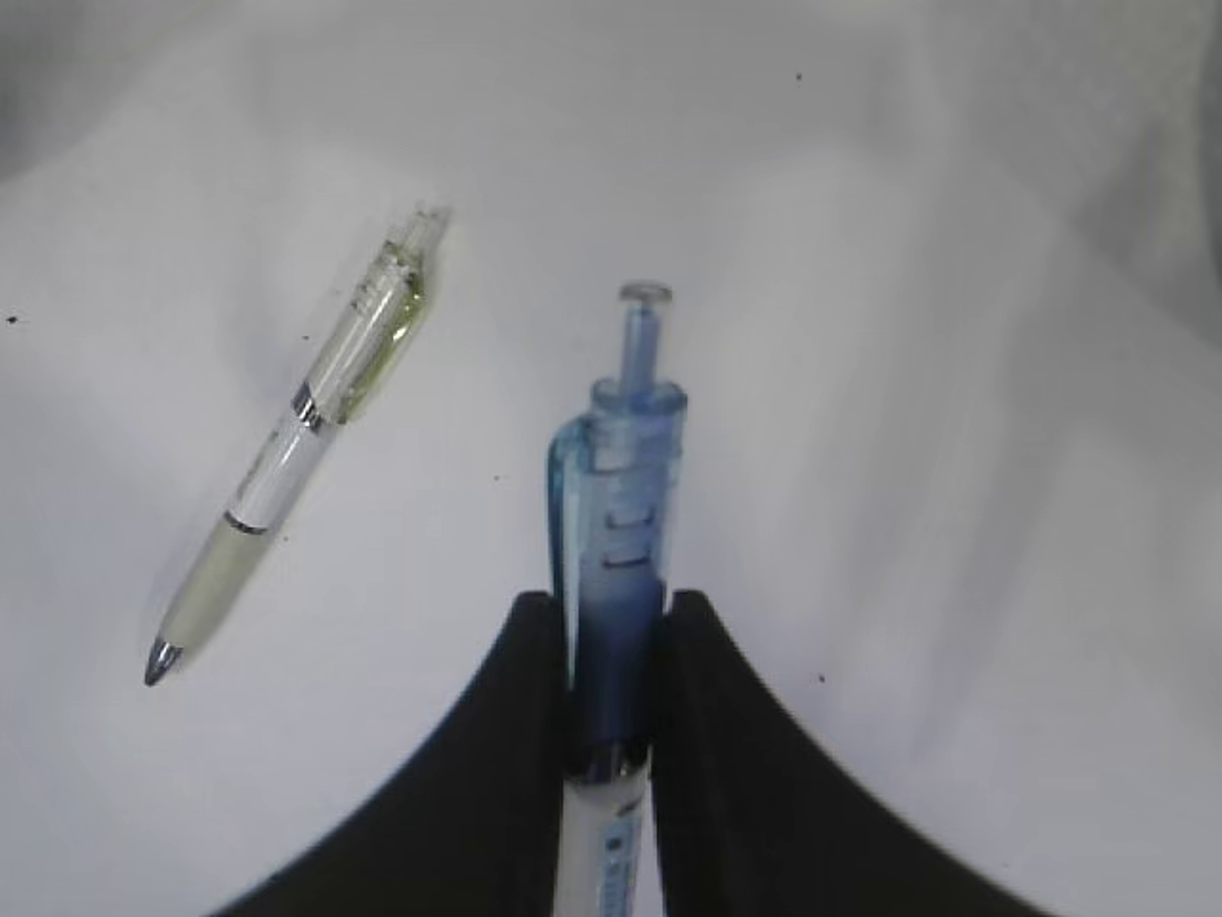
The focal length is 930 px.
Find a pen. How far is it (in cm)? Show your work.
Location: (388, 306)
Edges: (172, 668), (444, 212)
Size in pixels = √((444 − 172)² + (668 − 212)²) = 531 px
True size ≈ 14.9 cm
Distance = focal length × true size / size in pixels = 930 × 14.9 / 531 = 26.1 cm
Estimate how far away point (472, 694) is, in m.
0.091
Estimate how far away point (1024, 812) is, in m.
0.257
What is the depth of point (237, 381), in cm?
25.6
